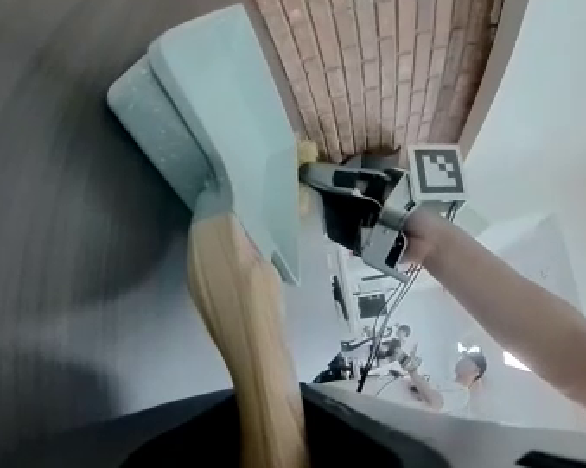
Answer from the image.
Q: which is nearer, the spot at 403,94 or the spot at 438,50
A: the spot at 438,50
Q: I'm wondering how far the spot at 405,121 is from the spot at 393,47. (in centimetres) Spell it out.
A: thirty-six centimetres
Q: The spot at 476,251 — depth? (in centimetres) Spell it out.
A: twenty-six centimetres
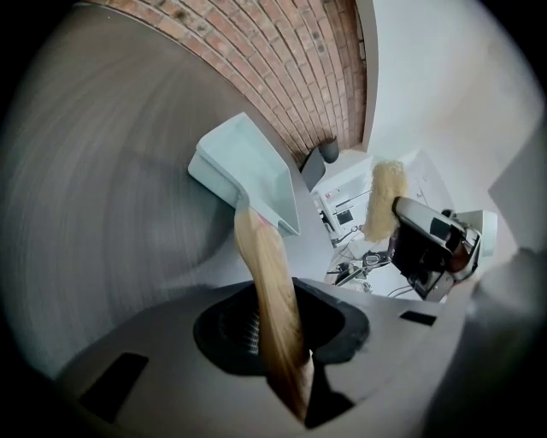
Q: which is nearer, the pan at 249,167 or the spot at 273,178
A: the pan at 249,167
Q: I'm wondering how far the spot at 273,178 is from the pan at 249,167. (in centimetres) Spell it out.
A: eight centimetres
Q: The spot at 392,208 — depth? (in centimetres) Spell it out.
A: twelve centimetres
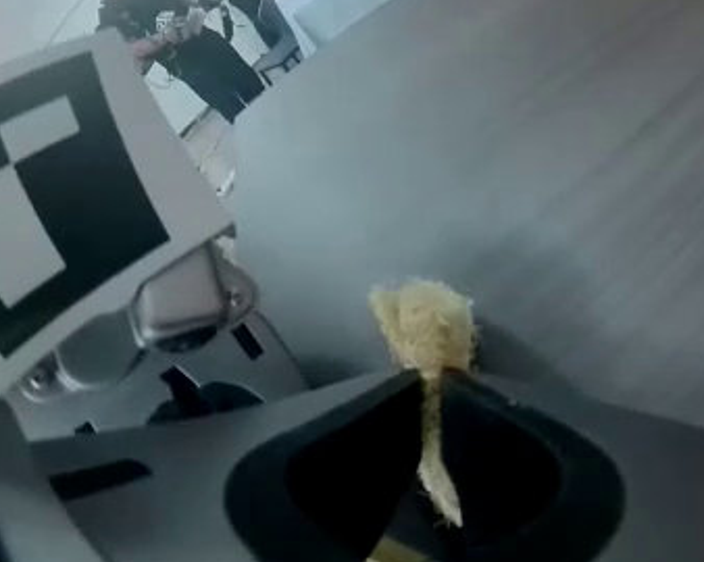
Q: which is nearer, the tan fibre scrubber at 423,319 or the spot at 330,190
A: the tan fibre scrubber at 423,319
Q: I'm wondering how far the spot at 594,290 is from the spot at 692,250. (in centimetres) Spell it out.
A: five centimetres
Q: The spot at 594,290 — depth? (in centimetres) Spell it out.
A: eleven centimetres
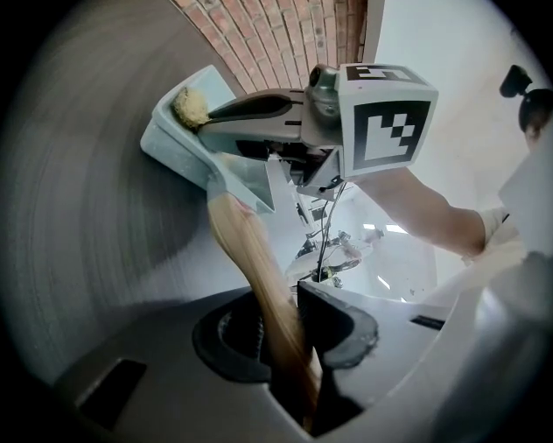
Q: I'm wondering how far the spot at 384,141 is from the spot at 192,113. (in centimetres) Spell it out.
A: fifteen centimetres
Q: The spot at 192,113 — depth? (in centimetres) Spell it out.
A: nine centimetres
